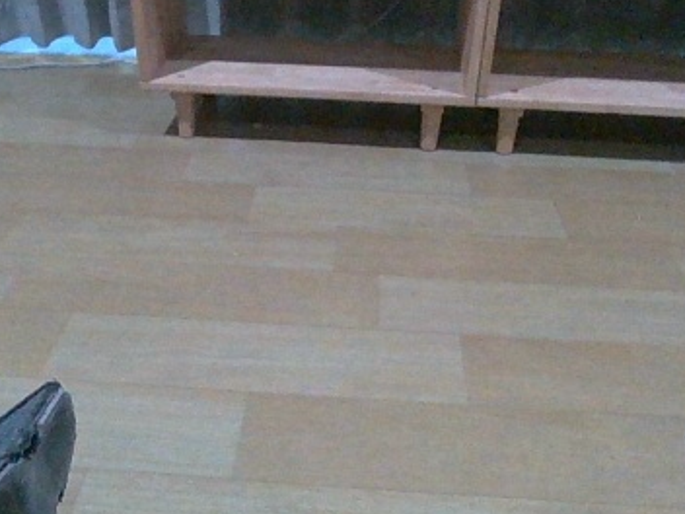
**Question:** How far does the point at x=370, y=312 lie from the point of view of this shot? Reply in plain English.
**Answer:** It's about 98.7 centimeters away.

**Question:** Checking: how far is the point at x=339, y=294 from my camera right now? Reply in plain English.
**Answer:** 101.1 centimeters or so.

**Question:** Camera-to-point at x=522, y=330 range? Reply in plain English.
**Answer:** It's about 97.1 centimeters away.

